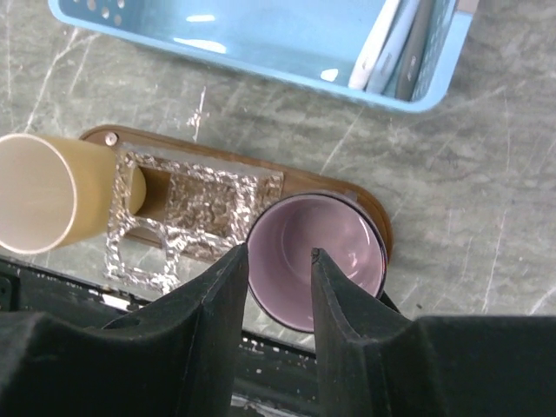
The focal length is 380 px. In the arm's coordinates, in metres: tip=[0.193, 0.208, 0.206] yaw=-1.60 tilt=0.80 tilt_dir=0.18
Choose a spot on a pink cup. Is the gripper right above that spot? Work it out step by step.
Pink cup: pixel (316, 219)
Going straight down, the gripper lands at: (327, 213)
Offset right in the image: about -0.009 m
Offset up in the image: about -0.005 m
Image right, in the arm's axes = (cos(yaw), sin(yaw)) = (cos(-1.60), sin(-1.60)) = (-0.029, -1.000)
Image up, in the arm's axes = (-sin(yaw), cos(yaw)) = (1.000, -0.029)
Move = offset right * image right + offset up * image up = -0.009 * (-0.029, -1.000) + (-0.005) * (1.000, -0.029) = (-0.005, 0.009) m
Goal = tip + move = (0.193, 0.208) + (-0.005, 0.009) = (0.188, 0.217) m
Length of the move = sqrt((-0.005)^2 + 0.009^2) = 0.010 m
Lined up (within 0.02 m)? 0.010 < 0.02, so yes
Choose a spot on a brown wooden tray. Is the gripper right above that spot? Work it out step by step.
Brown wooden tray: pixel (301, 182)
Going straight down, the gripper lands at: (327, 213)
Offset right in the image: about -0.023 m
Offset up in the image: about 0.024 m
Image right, in the arm's axes = (cos(yaw), sin(yaw)) = (cos(-1.60), sin(-1.60)) = (-0.029, -1.000)
Image up, in the arm's axes = (-sin(yaw), cos(yaw)) = (1.000, -0.029)
Move = offset right * image right + offset up * image up = -0.023 * (-0.029, -1.000) + 0.024 * (1.000, -0.029) = (0.025, 0.022) m
Goal = tip + move = (0.193, 0.208) + (0.025, 0.022) = (0.218, 0.230) m
Length of the move = sqrt(0.025^2 + 0.022^2) = 0.033 m
Lined up (within 0.02 m)? 0.033 >= 0.02, so no
